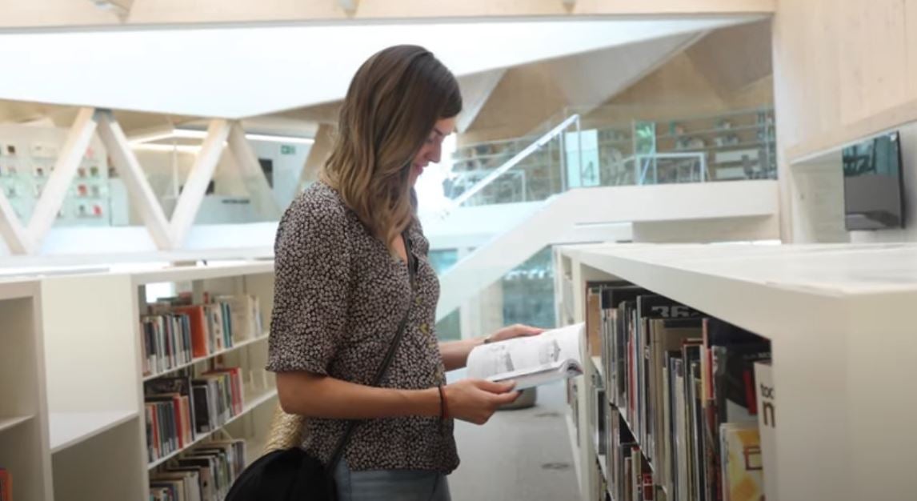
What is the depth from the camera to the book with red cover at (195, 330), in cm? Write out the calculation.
Edges: (190, 305), (199, 357)
Real size across the line of sight ≈ 31.6 cm
Apparent size = √((199 - 190)² + (357 - 305)²) = 53 px
Focal length ≈ 890 px
Depth = focal length × real size / apparent size = 890 × 31.6 / 53 = 530.6 cm
